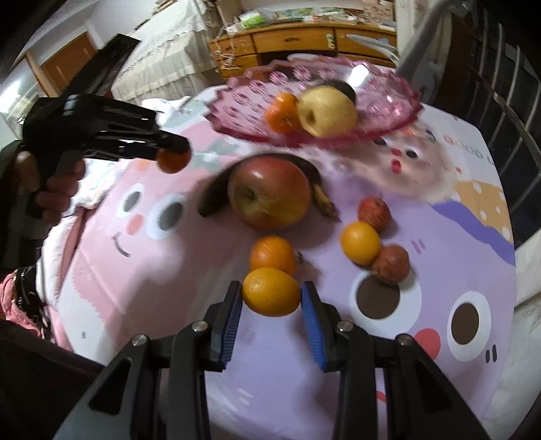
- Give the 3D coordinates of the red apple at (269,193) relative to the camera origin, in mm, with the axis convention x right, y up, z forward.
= (-1, 30, 153)
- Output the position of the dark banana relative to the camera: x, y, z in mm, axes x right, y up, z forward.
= (-61, 34, 210)
